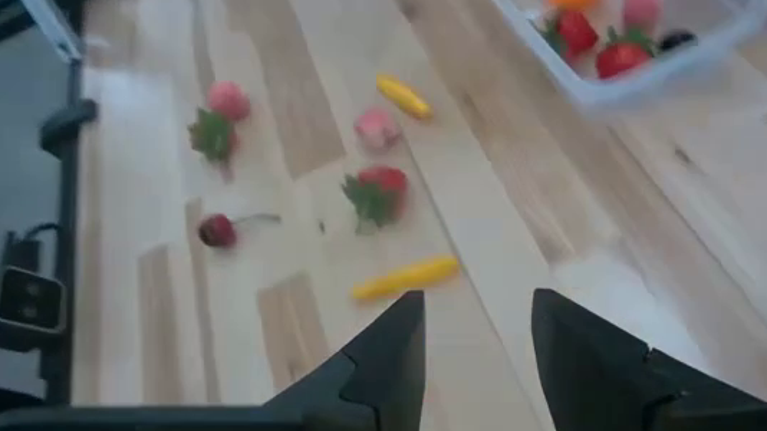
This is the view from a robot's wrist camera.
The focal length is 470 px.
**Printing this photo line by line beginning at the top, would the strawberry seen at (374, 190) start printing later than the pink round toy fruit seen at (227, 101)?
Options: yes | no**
yes

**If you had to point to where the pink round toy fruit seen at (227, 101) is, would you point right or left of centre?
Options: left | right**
left

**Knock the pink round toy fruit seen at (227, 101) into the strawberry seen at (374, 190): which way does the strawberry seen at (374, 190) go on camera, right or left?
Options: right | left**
right

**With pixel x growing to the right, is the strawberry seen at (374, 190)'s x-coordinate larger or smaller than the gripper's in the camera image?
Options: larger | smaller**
smaller

